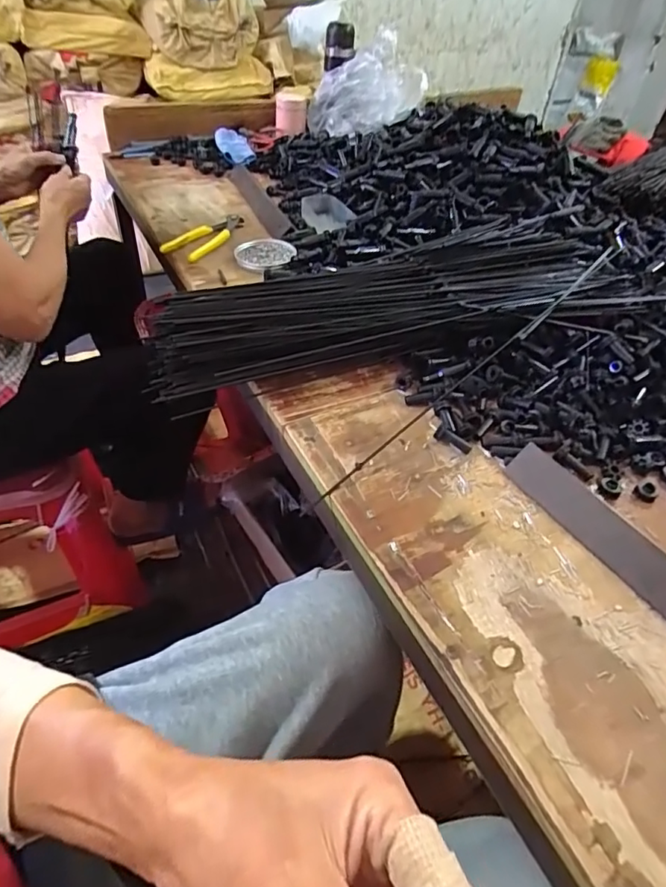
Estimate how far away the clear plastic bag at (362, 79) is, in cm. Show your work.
Edges: (315, 136), (405, 61)
Physical size ≈ 24.6 cm
Size in pixels = sqrt((405 - 315)^2 + (136 - 61)^2) = 117 px
Focal length ≈ 540 px
Depth = focal length * physical size / size in pixels = 540 * 24.6 / 117 = 113.5 cm
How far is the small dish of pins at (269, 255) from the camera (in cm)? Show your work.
Edges: (237, 264), (293, 245)
Physical size ≈ 8.9 cm
Size in pixels = sqrt((293 - 237)^2 + (264 - 245)^2) = 59 px
Depth = focal length * physical size / size in pixels = 540 * 8.9 / 59 = 81.5 cm
